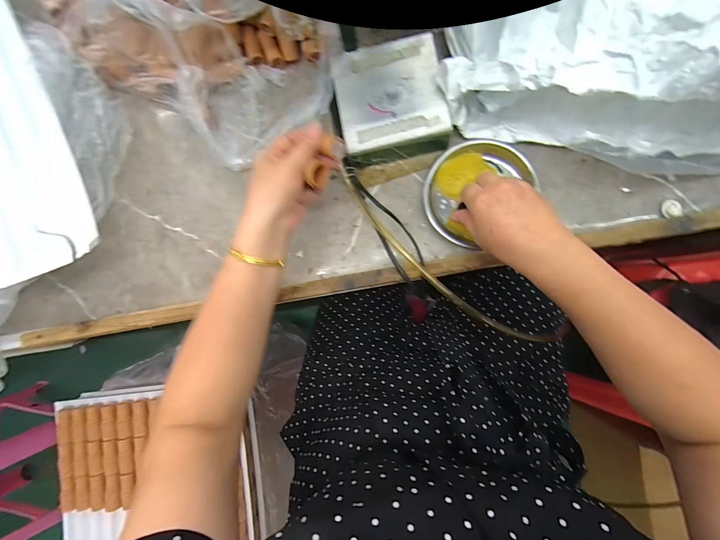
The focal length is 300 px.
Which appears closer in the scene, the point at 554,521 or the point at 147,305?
the point at 554,521

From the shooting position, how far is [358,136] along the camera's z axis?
13.81 inches

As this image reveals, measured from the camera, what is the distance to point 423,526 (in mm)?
162

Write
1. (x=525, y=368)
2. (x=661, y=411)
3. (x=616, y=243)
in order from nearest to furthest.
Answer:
1. (x=661, y=411)
2. (x=616, y=243)
3. (x=525, y=368)

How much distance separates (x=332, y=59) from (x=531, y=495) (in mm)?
435

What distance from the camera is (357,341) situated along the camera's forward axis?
0.454 m

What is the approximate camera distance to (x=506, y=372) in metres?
0.399

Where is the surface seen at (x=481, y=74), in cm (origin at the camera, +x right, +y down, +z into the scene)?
(12.9, -20.7, 32.1)

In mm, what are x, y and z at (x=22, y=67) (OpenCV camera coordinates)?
(-422, -253, 379)

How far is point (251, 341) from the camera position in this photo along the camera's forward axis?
302mm

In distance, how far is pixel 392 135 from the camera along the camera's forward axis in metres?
0.349

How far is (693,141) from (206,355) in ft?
1.825

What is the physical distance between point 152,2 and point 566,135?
480 mm

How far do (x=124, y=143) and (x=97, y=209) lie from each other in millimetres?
96

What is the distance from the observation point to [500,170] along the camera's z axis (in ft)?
1.239

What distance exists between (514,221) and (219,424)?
0.325 metres

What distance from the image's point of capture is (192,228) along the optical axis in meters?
0.418

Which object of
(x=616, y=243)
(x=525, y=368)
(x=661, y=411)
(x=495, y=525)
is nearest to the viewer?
(x=495, y=525)

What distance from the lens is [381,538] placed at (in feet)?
0.519

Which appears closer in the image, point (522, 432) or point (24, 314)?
point (522, 432)

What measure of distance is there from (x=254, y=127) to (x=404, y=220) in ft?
0.788

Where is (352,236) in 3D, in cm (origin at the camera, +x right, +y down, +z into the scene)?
(-1.0, -4.3, 39.5)

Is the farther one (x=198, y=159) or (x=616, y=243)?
(x=198, y=159)
